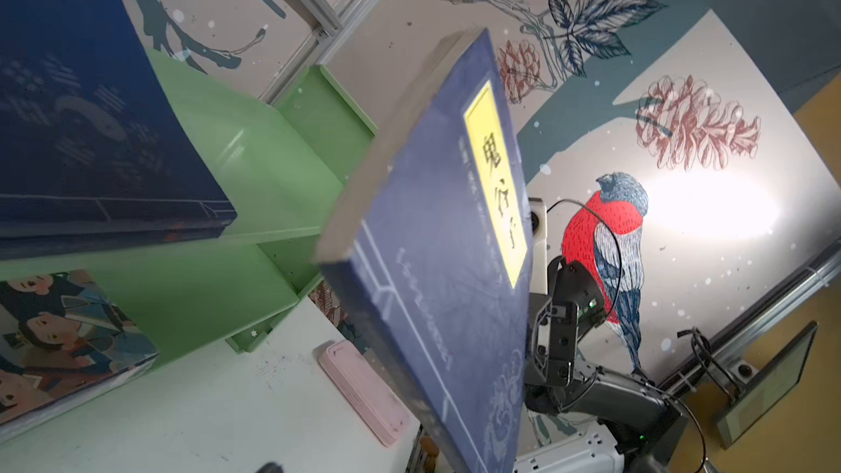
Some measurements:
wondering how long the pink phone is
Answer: Estimated 210 millimeters.
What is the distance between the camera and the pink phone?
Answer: I'd estimate 661 millimeters.
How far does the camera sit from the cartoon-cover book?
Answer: Close to 210 millimeters.
